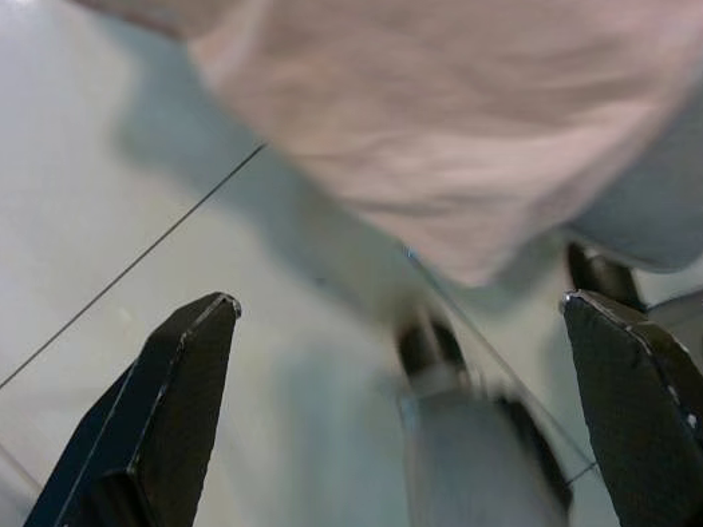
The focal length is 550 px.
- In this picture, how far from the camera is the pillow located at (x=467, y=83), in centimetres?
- 21.2 cm
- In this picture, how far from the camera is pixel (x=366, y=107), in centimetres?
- 23.3 cm
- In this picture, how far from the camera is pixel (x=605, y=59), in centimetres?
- 19.4 cm
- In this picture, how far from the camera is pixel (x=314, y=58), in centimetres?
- 22.5 cm
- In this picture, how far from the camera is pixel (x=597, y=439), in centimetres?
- 9.8 cm
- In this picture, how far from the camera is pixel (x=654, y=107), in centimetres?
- 20.1 cm
